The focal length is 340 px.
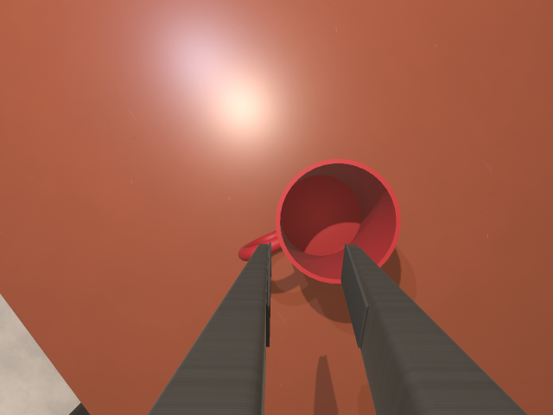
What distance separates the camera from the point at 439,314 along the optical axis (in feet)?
1.103

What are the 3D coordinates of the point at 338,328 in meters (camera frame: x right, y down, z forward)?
(0.061, 0.119, 0.338)

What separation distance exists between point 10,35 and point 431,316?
49.6 centimetres

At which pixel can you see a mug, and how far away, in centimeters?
[333,219], 33.2 centimeters

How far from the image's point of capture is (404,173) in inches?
13.16

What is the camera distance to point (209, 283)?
1.110 feet

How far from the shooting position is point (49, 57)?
1.105 ft

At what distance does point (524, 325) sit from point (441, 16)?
310 mm

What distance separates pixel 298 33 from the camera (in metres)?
0.333

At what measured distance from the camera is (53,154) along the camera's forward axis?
33.8 centimetres

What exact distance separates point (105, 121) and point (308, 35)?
0.215m

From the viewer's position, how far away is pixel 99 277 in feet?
1.114

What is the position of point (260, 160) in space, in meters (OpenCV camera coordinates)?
(-0.016, -0.046, 0.336)

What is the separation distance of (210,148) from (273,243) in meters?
0.138

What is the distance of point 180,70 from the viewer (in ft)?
1.100
